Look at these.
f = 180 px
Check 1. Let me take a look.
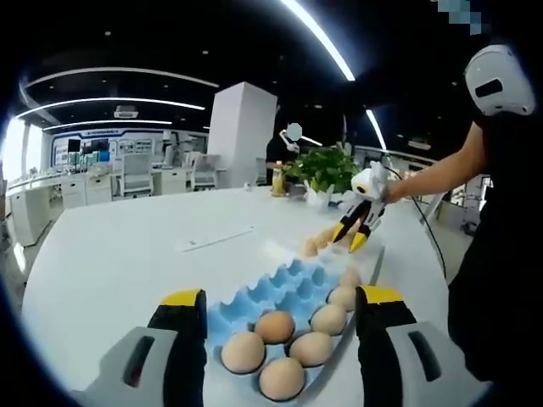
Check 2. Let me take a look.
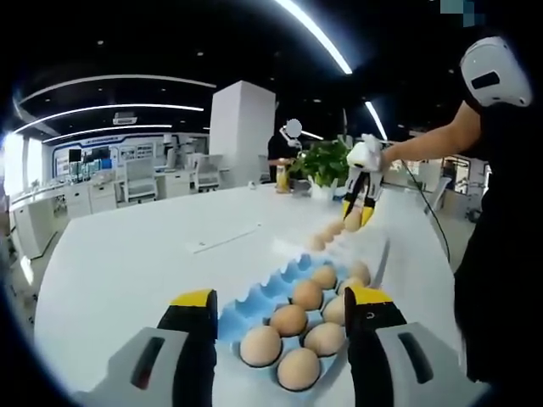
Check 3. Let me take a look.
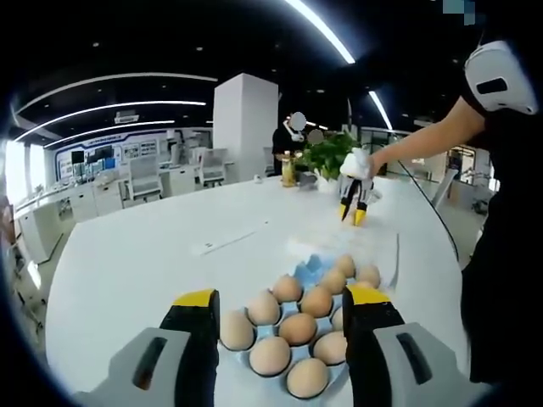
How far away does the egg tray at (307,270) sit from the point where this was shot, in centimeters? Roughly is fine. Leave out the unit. 30
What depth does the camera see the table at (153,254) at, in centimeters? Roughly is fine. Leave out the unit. 35
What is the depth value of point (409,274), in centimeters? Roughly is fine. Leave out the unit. 28
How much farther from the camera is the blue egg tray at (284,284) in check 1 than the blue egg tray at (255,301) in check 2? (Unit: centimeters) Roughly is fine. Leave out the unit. 4
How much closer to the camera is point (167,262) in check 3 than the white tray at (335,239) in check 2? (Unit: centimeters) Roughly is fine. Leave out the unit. 9
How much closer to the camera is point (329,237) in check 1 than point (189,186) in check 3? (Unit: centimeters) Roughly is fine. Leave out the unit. 203
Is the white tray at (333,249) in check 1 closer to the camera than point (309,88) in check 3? Yes.
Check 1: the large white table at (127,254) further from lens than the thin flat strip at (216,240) No.
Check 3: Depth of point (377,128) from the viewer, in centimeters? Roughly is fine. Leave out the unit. 396
